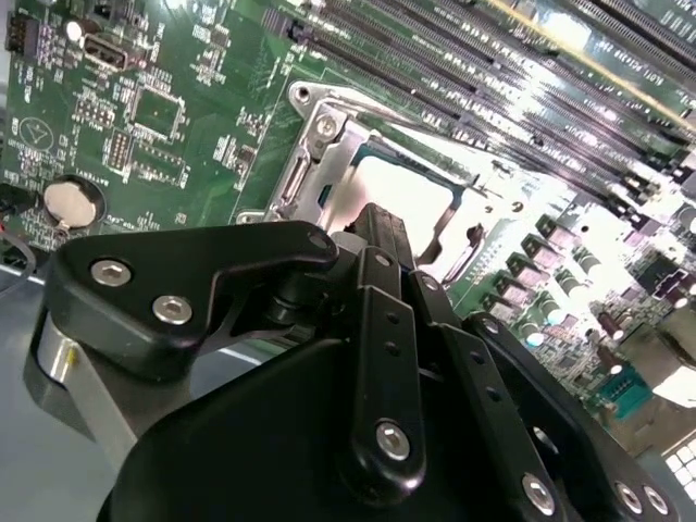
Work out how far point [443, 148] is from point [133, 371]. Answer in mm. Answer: About 129 mm, straight-line.
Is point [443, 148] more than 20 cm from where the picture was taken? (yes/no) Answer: no
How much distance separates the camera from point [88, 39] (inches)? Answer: About 5.3 in.
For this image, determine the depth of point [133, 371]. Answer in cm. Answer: The camera is 7.2 cm from point [133, 371].
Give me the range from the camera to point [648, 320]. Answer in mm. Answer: I'd say 202 mm.
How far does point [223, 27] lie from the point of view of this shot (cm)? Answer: It's roughly 14.3 cm from the lens.
